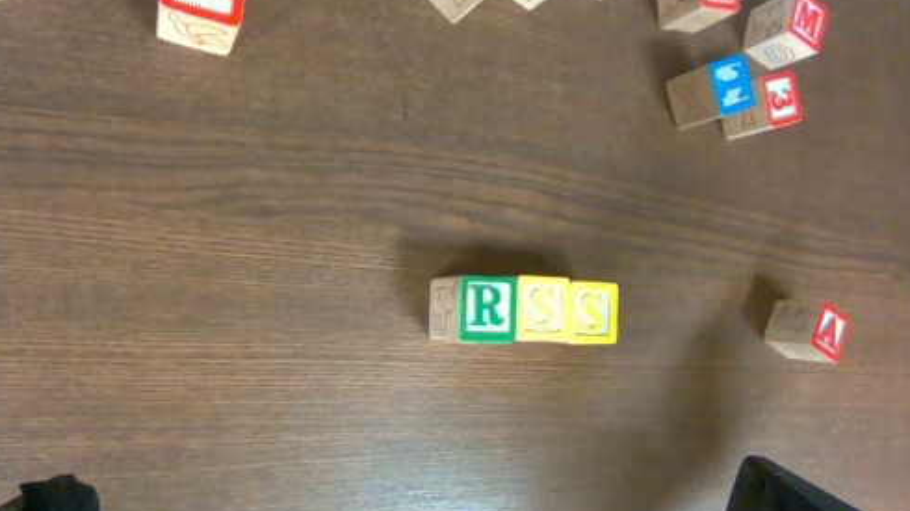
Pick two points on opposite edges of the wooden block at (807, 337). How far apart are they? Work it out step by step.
Actual size ~ 3.7 cm
Edges: (806, 359), (809, 301)
Size in the image = sqrt((809 - 806)**2 + (359 - 301)**2) = 58 px
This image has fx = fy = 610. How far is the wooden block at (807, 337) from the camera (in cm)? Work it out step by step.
Depth = focal length * actual size / size in the image = 610 * 3.7 / 58 = 38.9 cm
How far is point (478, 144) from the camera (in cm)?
31.0
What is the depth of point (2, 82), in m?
0.229
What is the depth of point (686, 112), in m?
0.356
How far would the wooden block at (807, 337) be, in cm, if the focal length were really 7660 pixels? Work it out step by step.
Depth = focal length * actual size / size in the image = 7660 * 3.7 / 58 = 488.7 cm
